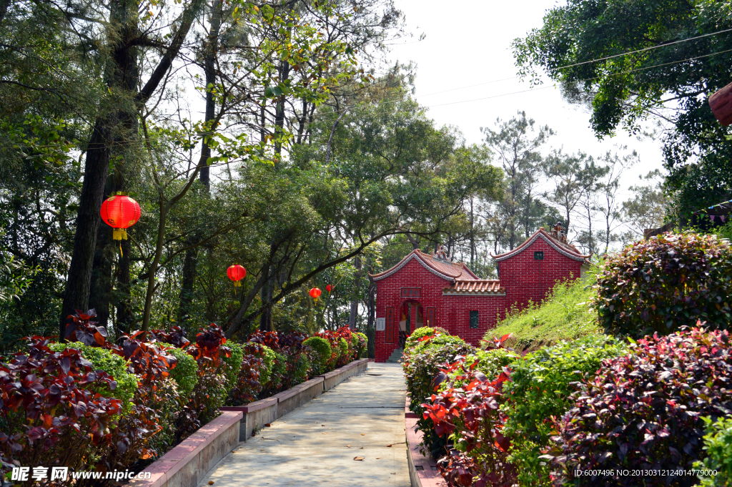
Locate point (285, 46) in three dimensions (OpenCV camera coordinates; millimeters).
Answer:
(-1478, -3612, 9930)

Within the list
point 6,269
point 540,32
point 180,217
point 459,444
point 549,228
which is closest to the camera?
point 459,444

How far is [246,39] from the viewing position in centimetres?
985

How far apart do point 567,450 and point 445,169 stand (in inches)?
1071

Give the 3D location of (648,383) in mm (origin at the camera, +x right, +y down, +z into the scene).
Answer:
(1246, 617, 2381)

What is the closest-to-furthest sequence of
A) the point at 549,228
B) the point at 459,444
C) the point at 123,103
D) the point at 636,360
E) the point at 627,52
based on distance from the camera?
the point at 636,360 < the point at 459,444 < the point at 123,103 < the point at 627,52 < the point at 549,228

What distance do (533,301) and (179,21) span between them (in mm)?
16457

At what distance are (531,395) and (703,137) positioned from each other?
42.3 feet

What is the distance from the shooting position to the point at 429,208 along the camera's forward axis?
14836 millimetres

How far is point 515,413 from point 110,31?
743 cm

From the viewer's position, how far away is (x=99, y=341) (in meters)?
4.09

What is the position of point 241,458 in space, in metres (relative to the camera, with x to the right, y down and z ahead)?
(-1.42, 2.43, 6.13)

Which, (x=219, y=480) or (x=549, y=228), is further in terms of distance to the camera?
(x=549, y=228)

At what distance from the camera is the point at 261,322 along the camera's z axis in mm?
14422

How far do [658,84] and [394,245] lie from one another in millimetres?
24104

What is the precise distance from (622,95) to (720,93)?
34.6 feet

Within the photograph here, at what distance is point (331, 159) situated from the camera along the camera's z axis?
2066 cm

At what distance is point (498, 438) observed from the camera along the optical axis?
10.5 ft

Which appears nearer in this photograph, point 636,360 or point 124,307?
point 636,360

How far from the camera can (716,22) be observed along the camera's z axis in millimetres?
11352

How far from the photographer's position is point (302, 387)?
10.6 m

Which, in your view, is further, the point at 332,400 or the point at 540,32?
the point at 540,32

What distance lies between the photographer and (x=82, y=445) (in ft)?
11.1
